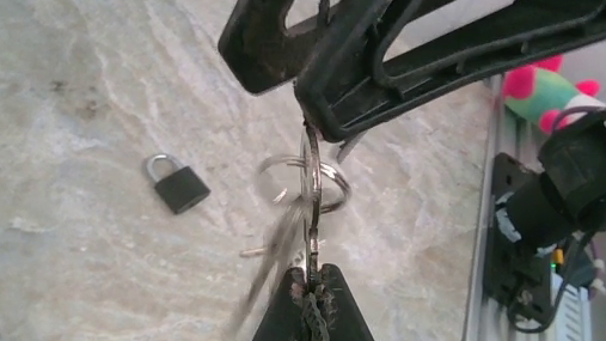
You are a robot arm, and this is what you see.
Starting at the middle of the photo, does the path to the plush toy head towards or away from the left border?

away from

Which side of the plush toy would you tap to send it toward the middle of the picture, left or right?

right

